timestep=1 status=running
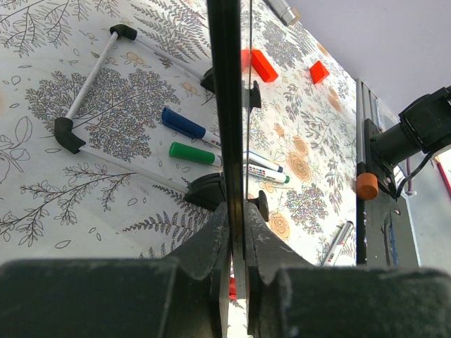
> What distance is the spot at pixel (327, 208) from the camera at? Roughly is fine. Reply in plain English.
361 millimeters or so.
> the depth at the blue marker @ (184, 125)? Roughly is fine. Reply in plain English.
Roughly 273 millimeters from the viewpoint.
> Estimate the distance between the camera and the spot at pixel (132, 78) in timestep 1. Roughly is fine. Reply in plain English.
The spot at pixel (132, 78) in timestep 1 sits about 276 millimeters away.
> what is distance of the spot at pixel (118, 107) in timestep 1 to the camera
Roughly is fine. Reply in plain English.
Looks like 250 millimeters.
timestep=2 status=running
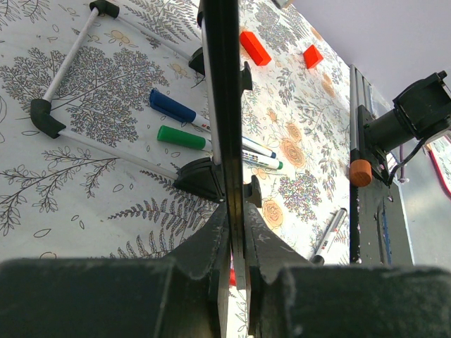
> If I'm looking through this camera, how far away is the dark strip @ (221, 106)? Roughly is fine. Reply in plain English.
I'd say 65 millimeters.
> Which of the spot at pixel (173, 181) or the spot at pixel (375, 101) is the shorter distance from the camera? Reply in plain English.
The spot at pixel (173, 181), it seems.
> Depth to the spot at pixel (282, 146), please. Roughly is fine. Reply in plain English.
The depth is 355 millimeters.
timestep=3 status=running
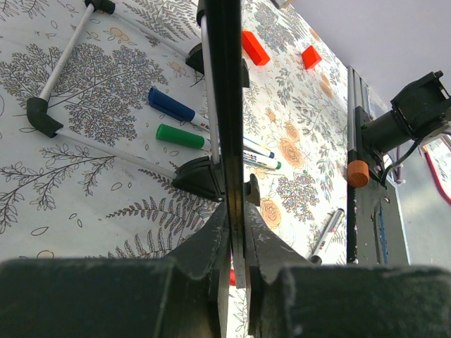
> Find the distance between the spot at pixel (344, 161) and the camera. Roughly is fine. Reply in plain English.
Around 458 millimeters.
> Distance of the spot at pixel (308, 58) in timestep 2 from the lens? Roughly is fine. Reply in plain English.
551 millimeters or so.
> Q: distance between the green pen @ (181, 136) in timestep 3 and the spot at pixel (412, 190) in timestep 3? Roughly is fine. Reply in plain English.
Just about 556 millimeters.
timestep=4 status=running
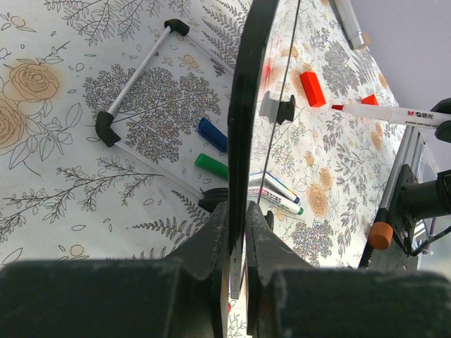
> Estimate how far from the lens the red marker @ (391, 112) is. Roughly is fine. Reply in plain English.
The camera is 178 millimeters from the red marker @ (391, 112).
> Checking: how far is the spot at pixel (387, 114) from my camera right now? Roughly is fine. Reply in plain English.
About 179 millimeters.
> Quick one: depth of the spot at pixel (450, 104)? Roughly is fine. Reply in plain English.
I'd estimate 173 millimeters.
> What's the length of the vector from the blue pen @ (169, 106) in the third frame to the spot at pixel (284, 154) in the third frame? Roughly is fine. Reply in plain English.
Roughly 154 millimeters.
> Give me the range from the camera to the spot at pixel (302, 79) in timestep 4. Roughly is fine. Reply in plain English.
Estimated at 432 millimeters.
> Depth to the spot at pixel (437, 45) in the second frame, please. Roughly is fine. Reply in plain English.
It's 694 millimeters away.
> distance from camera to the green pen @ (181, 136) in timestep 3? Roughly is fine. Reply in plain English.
Somewhere near 247 millimeters.
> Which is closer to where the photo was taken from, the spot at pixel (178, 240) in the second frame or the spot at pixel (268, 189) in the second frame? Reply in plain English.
Should be the spot at pixel (178, 240) in the second frame.
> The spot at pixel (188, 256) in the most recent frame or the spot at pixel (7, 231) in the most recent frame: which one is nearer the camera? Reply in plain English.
The spot at pixel (188, 256) in the most recent frame, by the look of it.
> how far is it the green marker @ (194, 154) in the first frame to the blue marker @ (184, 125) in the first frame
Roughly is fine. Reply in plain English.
Roughly 29 millimeters.
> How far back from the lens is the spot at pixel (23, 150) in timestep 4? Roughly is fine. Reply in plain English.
Depth: 189 millimeters.
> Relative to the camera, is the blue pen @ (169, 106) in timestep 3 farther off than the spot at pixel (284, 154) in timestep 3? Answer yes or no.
no
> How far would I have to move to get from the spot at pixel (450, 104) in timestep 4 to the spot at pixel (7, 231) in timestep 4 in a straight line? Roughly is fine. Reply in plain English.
Around 266 millimeters, point to point.
